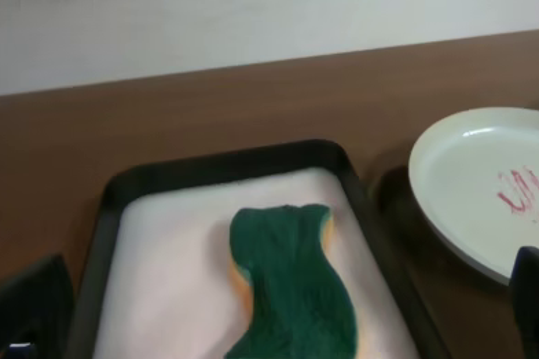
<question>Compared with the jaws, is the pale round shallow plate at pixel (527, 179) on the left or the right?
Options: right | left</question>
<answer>right</answer>
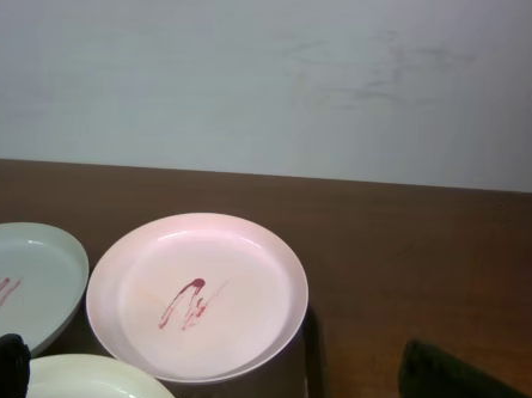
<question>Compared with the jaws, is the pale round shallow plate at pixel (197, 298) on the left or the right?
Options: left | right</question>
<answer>left</answer>
